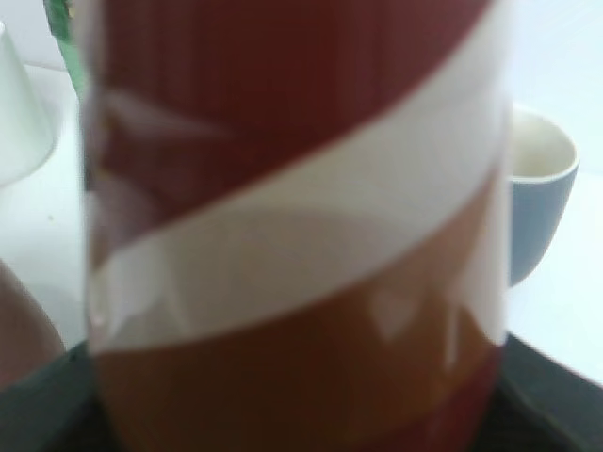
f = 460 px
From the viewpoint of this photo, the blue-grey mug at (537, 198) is 20.5 cm away.
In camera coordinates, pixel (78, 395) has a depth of 6.9 cm.
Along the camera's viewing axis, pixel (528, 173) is 24.9 cm out.
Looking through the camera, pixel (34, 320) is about 16.1 cm away.
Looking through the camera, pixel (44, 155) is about 31.7 cm away.
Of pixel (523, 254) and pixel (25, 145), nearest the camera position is pixel (523, 254).
